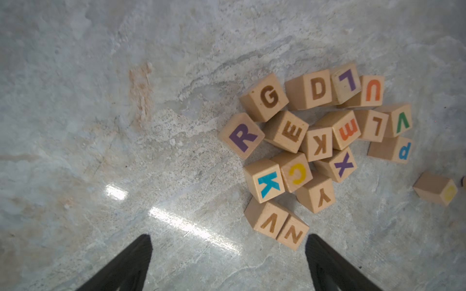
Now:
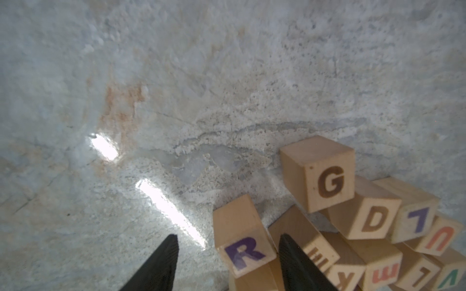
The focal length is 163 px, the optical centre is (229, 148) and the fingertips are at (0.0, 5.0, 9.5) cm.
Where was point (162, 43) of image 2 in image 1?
[151, 33]
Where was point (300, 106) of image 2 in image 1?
[246, 42]
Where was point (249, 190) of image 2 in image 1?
[236, 111]
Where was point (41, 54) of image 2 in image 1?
[89, 64]
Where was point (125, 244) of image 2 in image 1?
[168, 179]
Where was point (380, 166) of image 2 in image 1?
[318, 65]
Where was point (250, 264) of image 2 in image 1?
[250, 145]
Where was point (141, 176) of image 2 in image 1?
[164, 123]
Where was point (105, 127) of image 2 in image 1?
[134, 96]
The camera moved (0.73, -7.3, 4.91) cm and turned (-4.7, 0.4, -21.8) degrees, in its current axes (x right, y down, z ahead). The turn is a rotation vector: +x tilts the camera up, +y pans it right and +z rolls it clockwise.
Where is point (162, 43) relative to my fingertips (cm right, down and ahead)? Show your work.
Match in image 1: (151, 33)
Lens distortion: small, but non-square pixels can throw off triangulation
Depth by eye ≈ 8.4 cm
Right of the camera ≈ -3.5 cm
Down from the camera ≈ -5.1 cm
Offset = (right, down, depth) − fingertips = (-3.5, -5.1, 8.4) − (0.0, 5.0, 9.5) = (-3.5, -10.1, -1.1) cm
Between the fingers? no
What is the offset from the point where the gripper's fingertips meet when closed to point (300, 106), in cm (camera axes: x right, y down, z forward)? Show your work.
Match in image 1: (246, 42)
Lens distortion: small, but non-square pixels can throw off triangulation
Depth by eye ≈ 10.5 cm
Right of the camera ≈ 4.6 cm
Down from the camera ≈ -2.5 cm
Offset = (right, down, depth) − fingertips = (4.6, -2.5, 10.5) − (0.0, 5.0, 9.5) = (4.6, -7.5, 1.0) cm
Between the fingers? no
